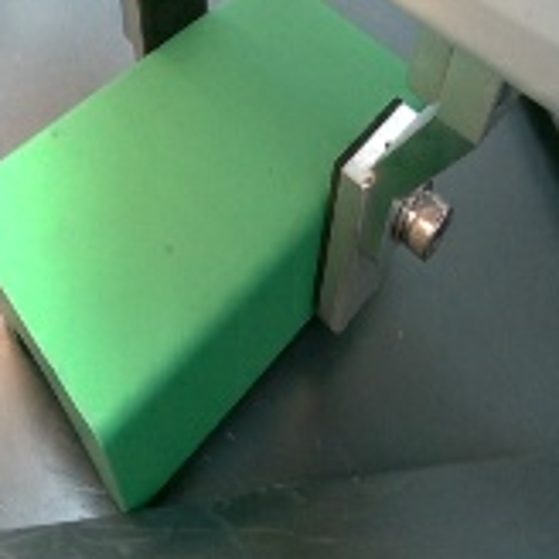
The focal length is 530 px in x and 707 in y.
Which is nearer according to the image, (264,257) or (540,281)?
(264,257)

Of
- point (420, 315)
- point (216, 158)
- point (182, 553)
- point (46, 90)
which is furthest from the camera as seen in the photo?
point (46, 90)

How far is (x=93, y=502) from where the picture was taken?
11.9 centimetres

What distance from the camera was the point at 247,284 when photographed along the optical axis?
110mm

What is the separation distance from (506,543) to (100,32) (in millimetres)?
179

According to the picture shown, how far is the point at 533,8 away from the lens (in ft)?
0.217

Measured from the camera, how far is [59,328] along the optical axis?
3.96 inches

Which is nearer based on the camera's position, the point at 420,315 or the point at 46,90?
the point at 420,315

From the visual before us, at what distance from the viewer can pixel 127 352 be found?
99 millimetres

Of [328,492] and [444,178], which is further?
[444,178]

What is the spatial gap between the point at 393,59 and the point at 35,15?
0.444ft

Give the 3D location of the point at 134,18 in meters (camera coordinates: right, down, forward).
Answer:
(-0.039, -0.053, 0.142)

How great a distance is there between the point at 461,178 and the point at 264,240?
95 millimetres

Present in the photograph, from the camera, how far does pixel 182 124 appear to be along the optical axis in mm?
127

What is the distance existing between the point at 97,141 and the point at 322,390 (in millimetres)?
73

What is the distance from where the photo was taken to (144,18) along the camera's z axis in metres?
0.141

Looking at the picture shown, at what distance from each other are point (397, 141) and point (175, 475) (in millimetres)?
76

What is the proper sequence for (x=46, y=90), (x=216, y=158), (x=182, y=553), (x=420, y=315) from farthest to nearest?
(x=46, y=90) > (x=420, y=315) > (x=216, y=158) > (x=182, y=553)

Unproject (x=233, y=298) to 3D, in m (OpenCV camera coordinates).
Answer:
(-0.010, 0.003, 0.109)

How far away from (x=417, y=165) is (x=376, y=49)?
44mm

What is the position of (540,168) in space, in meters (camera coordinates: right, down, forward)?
(0.088, -0.028, 0.189)

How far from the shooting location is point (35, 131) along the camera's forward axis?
16.9 centimetres

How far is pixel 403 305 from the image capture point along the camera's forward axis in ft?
0.512
